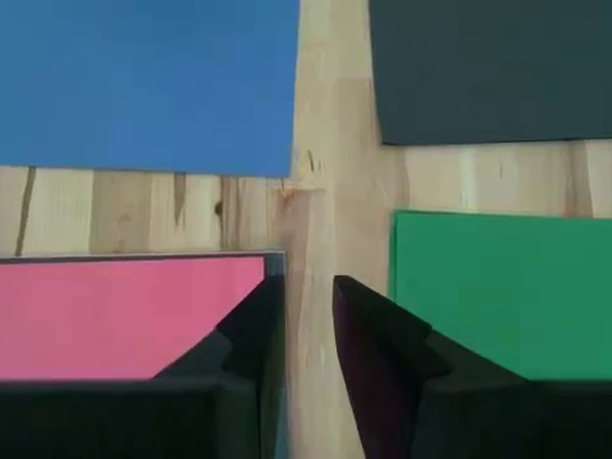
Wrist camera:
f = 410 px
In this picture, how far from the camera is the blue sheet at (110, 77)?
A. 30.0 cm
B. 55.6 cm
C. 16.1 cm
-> A. 30.0 cm
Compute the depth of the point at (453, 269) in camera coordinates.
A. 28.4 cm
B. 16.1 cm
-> A. 28.4 cm
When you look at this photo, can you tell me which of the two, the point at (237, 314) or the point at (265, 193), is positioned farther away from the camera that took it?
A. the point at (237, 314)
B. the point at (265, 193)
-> B. the point at (265, 193)
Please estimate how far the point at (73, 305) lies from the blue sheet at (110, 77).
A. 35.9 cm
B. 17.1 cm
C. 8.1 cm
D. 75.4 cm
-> B. 17.1 cm
